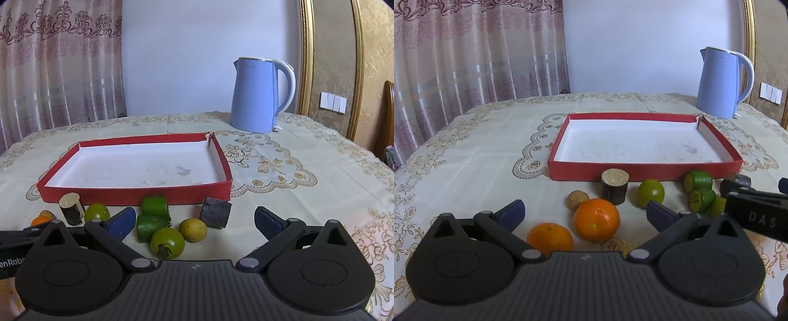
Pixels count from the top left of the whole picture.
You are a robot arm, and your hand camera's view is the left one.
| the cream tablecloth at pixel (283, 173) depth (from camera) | 32.7 centimeters |
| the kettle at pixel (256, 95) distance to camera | 49.1 centimeters |
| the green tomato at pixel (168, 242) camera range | 16.3 centimeters |
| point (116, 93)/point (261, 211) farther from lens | Point (116, 93) |
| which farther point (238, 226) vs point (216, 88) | Point (216, 88) |
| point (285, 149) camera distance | 42.2 centimeters |
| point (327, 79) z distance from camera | 72.5 centimeters |
